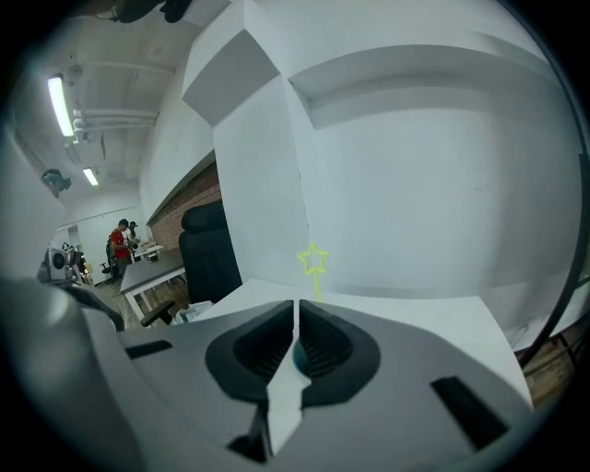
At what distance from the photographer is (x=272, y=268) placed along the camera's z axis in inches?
20.21

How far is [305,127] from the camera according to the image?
40.1 centimetres

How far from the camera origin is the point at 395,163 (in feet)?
1.21

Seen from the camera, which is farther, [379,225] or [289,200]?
[379,225]

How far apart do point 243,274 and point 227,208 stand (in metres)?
0.31

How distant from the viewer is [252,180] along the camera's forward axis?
0.46 metres

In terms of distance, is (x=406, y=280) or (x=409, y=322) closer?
(x=409, y=322)

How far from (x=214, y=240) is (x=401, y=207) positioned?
91.7cm

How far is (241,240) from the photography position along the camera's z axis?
1.869 feet

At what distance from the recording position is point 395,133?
338 mm

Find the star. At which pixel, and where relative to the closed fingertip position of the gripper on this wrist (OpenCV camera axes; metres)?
(313, 261), offset (0.065, 0.033, 0.318)

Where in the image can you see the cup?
(297, 357)

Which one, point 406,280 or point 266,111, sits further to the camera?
point 406,280

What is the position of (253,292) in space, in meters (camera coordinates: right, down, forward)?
(-0.151, 0.211, 0.466)

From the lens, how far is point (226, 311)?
37.8 centimetres

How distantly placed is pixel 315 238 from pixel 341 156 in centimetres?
31.2

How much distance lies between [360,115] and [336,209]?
358mm

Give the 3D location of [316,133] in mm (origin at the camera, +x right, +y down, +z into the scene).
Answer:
(82, -386, 462)

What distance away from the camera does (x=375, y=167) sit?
405mm
